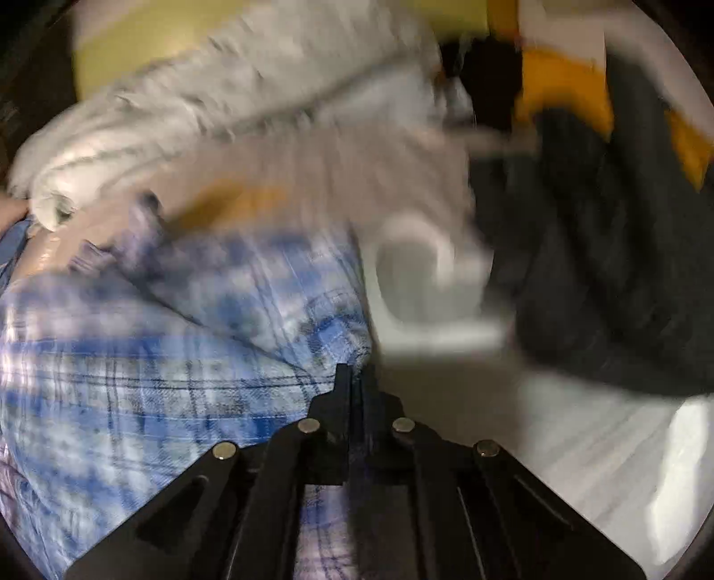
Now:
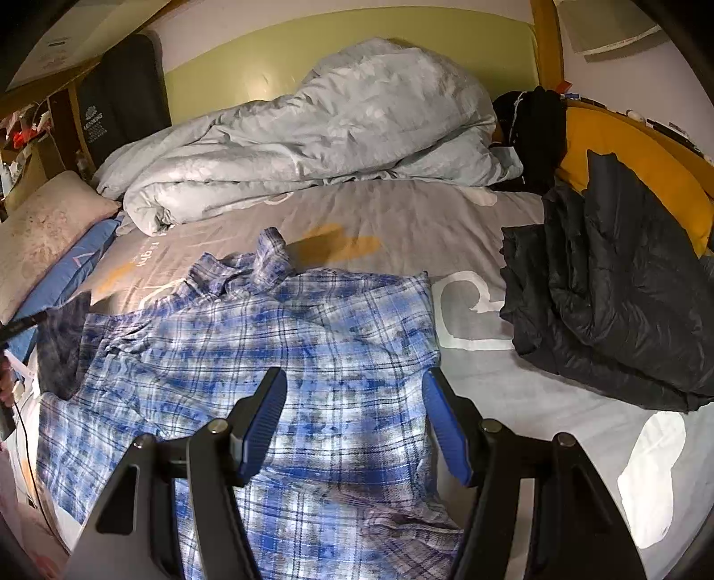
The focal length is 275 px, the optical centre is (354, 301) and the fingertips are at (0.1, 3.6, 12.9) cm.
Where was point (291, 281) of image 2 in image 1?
[162, 259]
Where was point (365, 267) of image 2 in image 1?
[262, 227]
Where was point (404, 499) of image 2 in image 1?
out of view
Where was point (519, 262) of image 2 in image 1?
[508, 197]
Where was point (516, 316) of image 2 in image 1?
[523, 289]
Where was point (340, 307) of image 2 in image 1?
[215, 290]
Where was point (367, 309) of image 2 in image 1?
[254, 290]
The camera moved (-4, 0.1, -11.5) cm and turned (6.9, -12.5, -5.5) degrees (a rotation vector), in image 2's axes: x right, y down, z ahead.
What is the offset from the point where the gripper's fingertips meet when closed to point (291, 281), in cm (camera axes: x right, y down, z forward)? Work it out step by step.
Match in image 1: (162, 259)
Lens distortion: too large to triangulate
Estimated depth ≈ 35.1 cm
Right of the camera ≈ -8.2 cm
Down from the camera ≈ -2.6 cm
From the fingertips = (right, down, depth) − fingertips = (-8.2, -2.6, 35.1) − (0.1, 3.6, 12.9) = (-8.3, -6.2, 22.2) cm
Between the fingers? no
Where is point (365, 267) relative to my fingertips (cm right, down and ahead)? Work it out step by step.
Match in image 1: (262, 227)
Lens distortion: too large to triangulate
Estimated depth ≈ 36.8 cm
Right of the camera = (x − centre x) × depth ÷ focal length = (365 − 354) × 36.8 ÷ 275 = 1.5 cm
Down from the camera = (y − centre y) × depth ÷ focal length = (267 − 301) × 36.8 ÷ 275 = -4.5 cm
From the fingertips = (right, down, depth) − fingertips = (1.5, -4.5, 36.8) − (0.1, 3.6, 12.9) = (1.4, -8.1, 23.9) cm
Between the fingers? no
